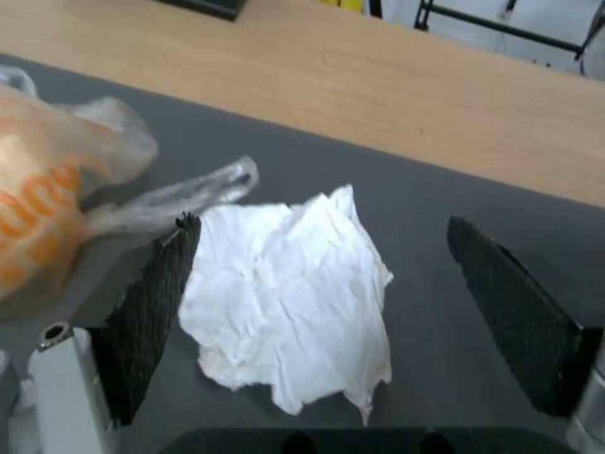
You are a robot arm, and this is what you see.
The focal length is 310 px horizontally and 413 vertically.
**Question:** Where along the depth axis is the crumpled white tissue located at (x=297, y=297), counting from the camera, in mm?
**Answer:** 129 mm.

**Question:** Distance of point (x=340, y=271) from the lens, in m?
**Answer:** 0.132 m.

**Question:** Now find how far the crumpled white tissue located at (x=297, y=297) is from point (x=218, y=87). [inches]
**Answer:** 6.7 in.

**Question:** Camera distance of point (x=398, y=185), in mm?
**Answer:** 214 mm.

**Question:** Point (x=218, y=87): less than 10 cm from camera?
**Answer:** No.

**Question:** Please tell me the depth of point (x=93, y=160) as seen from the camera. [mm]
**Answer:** 144 mm.

